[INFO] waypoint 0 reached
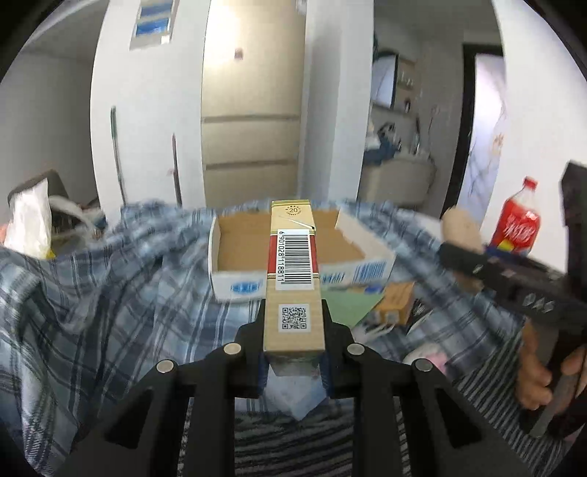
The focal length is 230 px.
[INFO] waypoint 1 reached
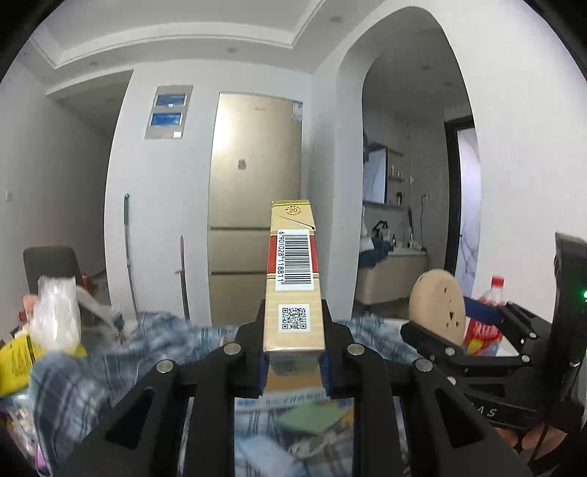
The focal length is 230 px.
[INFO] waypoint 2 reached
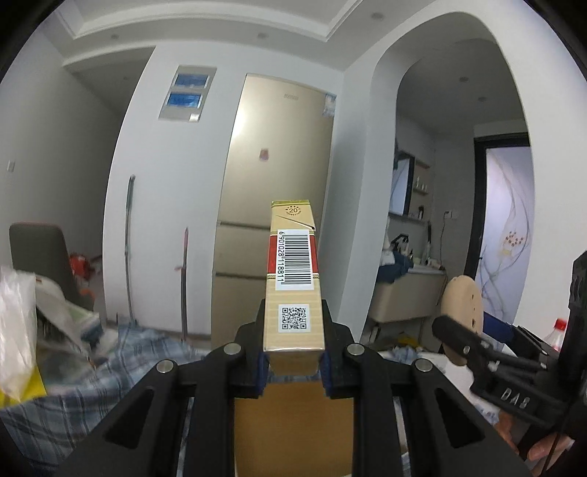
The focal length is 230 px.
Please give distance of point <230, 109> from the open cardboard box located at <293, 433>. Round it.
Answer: 1.76 meters
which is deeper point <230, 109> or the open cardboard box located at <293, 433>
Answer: Point <230, 109>
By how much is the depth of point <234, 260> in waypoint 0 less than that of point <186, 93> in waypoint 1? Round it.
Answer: 1.05 meters
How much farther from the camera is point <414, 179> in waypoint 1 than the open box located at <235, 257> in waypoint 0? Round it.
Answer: 1.78 meters
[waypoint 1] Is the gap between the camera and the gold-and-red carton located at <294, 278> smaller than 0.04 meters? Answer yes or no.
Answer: No
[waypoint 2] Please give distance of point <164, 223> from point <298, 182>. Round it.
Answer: 0.97 meters
